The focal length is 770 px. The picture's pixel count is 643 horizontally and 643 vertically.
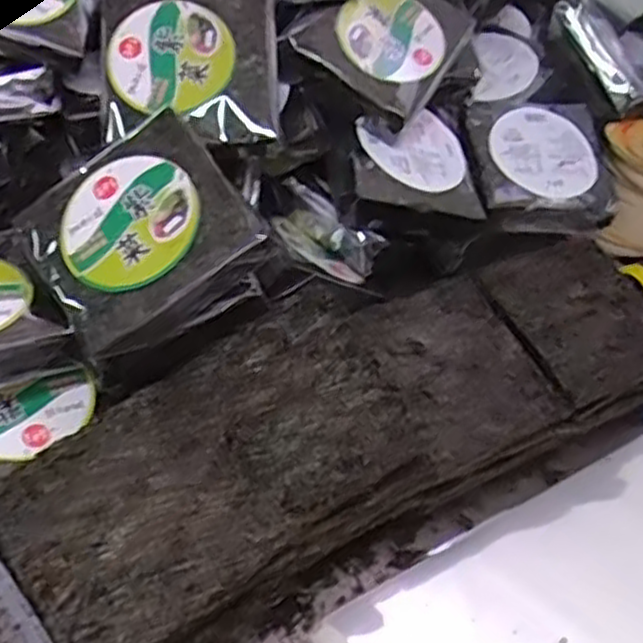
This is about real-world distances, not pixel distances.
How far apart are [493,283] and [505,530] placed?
277 millimetres

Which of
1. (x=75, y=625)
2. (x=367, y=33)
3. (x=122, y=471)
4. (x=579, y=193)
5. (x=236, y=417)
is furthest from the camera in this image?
(x=579, y=193)

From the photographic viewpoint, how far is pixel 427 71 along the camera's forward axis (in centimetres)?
98.5

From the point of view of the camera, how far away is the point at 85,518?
614 millimetres

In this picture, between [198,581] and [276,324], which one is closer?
[198,581]

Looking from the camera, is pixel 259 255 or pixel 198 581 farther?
pixel 259 255

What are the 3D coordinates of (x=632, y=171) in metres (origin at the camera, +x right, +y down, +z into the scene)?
(0.471, -0.227, 1.157)

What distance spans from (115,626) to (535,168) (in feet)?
2.607

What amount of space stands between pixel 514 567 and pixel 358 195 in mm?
455

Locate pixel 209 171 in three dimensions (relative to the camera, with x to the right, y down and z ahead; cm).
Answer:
(-10.9, -14.5, 74.6)

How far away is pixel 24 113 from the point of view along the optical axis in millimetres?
909

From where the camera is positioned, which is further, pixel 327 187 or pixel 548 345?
pixel 327 187

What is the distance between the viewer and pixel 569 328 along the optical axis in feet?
2.854

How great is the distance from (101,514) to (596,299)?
60.5 centimetres

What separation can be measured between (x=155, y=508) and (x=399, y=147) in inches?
22.36

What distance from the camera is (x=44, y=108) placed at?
92.3 centimetres

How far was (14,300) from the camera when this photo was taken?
76.4 centimetres

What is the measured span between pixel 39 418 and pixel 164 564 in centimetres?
27.8

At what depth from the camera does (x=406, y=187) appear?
0.954 m

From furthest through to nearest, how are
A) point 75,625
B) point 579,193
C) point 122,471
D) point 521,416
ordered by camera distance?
point 579,193
point 521,416
point 122,471
point 75,625

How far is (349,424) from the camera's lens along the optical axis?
27.42 inches

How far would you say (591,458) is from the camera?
932mm

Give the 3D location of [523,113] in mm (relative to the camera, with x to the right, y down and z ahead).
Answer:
(292, -300, 1101)
